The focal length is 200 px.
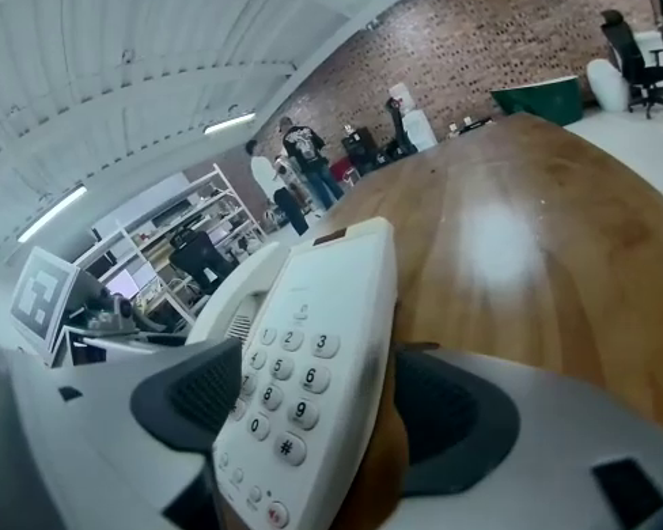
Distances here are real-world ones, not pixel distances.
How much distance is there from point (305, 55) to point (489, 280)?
4513 mm

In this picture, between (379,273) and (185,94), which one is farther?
(185,94)

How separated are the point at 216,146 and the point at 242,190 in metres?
1.24

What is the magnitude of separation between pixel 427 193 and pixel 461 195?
0.08 metres

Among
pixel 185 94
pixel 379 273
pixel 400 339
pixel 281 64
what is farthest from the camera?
pixel 281 64

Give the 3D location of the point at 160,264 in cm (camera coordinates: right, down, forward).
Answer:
(-250.1, 4.6, 246.9)

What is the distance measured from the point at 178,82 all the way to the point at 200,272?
2351mm

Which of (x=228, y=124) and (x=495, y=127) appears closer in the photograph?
(x=495, y=127)

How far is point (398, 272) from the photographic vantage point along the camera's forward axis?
0.22 meters

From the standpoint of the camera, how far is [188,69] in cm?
150.4

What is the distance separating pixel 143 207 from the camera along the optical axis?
3578 millimetres

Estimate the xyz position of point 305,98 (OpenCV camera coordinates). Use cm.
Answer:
(-46.6, -314.9, 313.9)

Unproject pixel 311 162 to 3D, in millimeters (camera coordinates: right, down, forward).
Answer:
(-243, -1312, 2416)

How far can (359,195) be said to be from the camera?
574mm

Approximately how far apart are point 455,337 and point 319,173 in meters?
2.68

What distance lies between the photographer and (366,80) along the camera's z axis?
248.3 centimetres

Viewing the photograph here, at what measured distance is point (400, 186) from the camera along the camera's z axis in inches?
16.97

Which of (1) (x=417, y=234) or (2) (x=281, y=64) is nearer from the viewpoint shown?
(1) (x=417, y=234)

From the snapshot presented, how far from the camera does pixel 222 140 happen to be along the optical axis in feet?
11.99

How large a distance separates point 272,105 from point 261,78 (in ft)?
2.83

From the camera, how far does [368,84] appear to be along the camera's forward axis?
251.3cm

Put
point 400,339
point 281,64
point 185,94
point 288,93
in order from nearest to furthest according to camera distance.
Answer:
point 400,339, point 185,94, point 281,64, point 288,93

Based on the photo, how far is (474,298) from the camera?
138 mm
